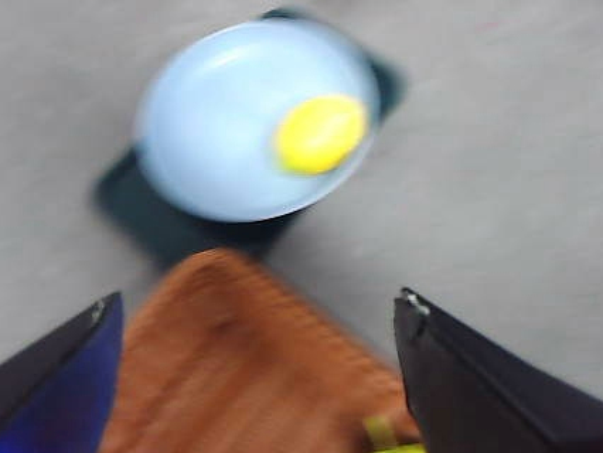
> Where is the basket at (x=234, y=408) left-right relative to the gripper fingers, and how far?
19 millimetres to the left
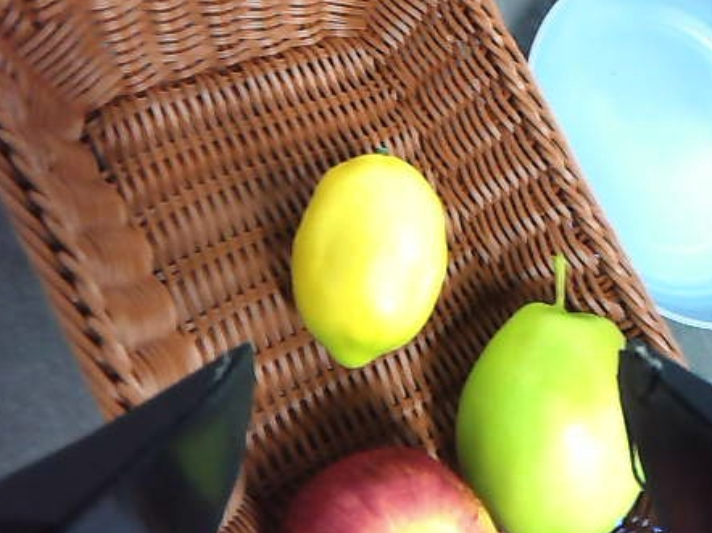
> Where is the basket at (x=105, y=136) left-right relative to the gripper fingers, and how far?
131 millimetres to the left
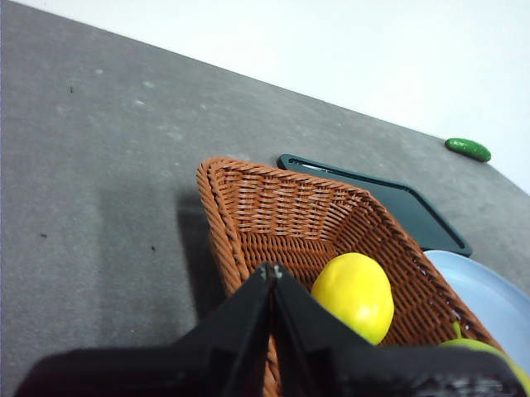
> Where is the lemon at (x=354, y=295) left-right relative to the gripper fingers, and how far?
53 millimetres to the right
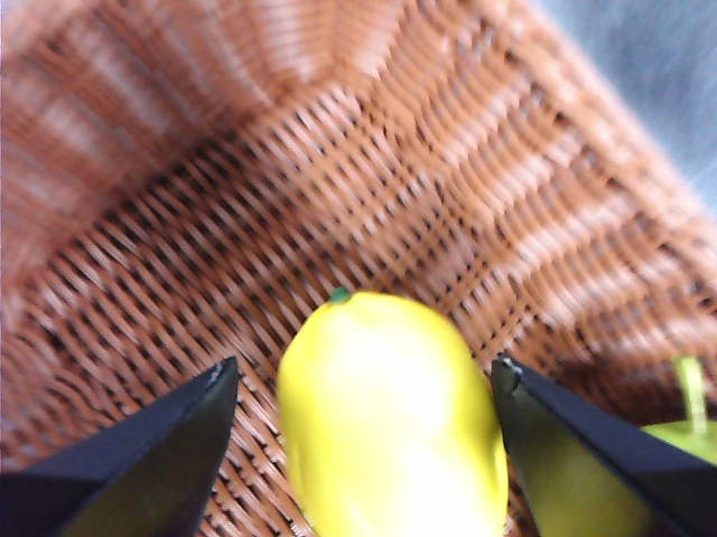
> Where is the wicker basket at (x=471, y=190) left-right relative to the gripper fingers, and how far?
35 millimetres to the right
